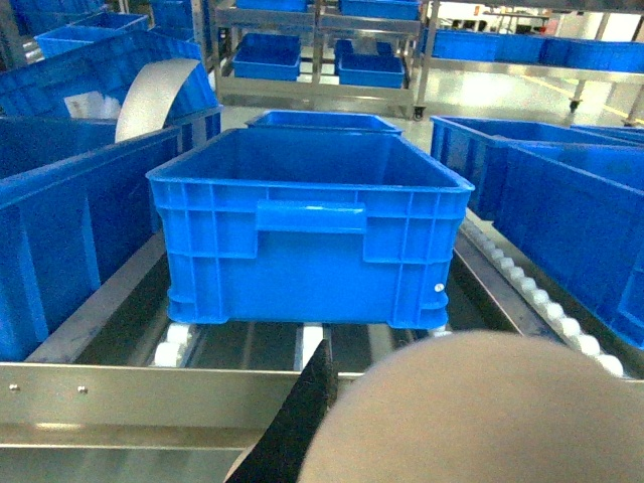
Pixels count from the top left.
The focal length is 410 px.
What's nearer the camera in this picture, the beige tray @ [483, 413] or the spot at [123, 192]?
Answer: The beige tray @ [483, 413] sits closer.
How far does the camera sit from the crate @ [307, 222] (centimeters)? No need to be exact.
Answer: Somewhere near 37 cm.
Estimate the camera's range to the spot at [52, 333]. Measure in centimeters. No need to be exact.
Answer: I'd estimate 39 cm.
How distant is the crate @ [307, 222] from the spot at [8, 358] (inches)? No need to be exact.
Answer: Somewhere around 11 in.
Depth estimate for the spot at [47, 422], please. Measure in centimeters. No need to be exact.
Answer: Roughly 37 cm from the viewpoint.
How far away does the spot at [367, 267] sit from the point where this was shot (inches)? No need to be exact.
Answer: I'd estimate 16 in.
